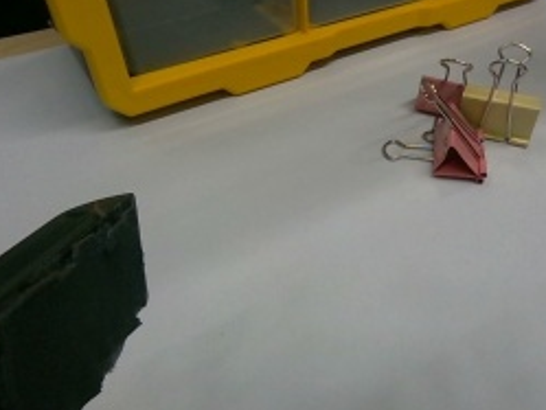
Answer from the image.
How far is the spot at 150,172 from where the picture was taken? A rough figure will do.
Estimated at 0.26m.
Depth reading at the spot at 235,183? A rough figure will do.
About 0.25m from the camera.
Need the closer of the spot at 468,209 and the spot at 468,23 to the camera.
It's the spot at 468,209.
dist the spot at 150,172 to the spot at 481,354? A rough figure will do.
roughly 0.18m
